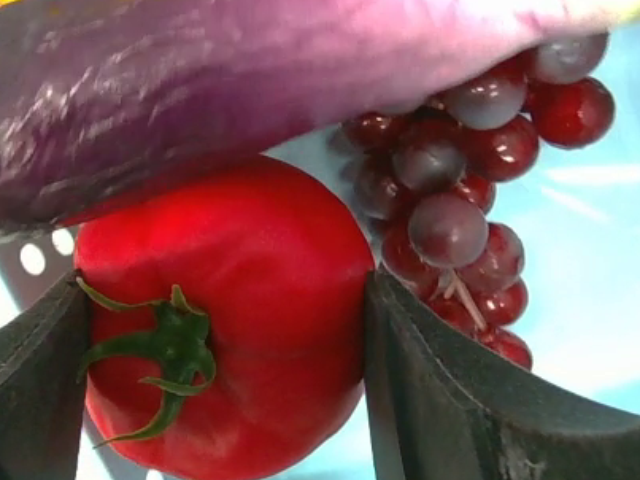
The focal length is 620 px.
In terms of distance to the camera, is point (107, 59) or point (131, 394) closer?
point (107, 59)

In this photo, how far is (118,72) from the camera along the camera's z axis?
0.10 meters

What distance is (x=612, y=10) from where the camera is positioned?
117 mm

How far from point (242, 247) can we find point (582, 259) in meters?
0.14

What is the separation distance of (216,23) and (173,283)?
0.175 ft

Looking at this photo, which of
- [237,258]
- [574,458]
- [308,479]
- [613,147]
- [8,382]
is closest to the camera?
[574,458]

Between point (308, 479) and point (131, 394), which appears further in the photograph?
point (308, 479)

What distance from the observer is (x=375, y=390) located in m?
0.13

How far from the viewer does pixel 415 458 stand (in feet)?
0.35

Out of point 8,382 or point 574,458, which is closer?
point 574,458

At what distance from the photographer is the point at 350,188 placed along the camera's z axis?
0.22m

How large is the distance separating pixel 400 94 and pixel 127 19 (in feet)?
0.17

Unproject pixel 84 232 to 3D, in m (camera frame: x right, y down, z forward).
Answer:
(-0.052, -0.002, 0.133)

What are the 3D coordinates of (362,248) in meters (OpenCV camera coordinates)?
(0.009, 0.002, 0.142)

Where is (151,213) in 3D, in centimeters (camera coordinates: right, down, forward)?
(-3.5, -0.5, 12.5)

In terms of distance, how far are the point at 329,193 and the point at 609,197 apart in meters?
0.11

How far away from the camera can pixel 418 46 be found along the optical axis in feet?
0.37

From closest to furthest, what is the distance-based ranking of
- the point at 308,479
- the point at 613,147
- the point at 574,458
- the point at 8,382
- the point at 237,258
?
the point at 574,458 → the point at 8,382 → the point at 237,258 → the point at 613,147 → the point at 308,479

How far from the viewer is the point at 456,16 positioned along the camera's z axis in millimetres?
114

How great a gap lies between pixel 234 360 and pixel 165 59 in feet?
0.21

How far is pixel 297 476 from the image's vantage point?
0.25 meters

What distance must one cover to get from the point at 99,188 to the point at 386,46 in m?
0.06

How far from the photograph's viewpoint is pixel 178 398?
5.10 inches
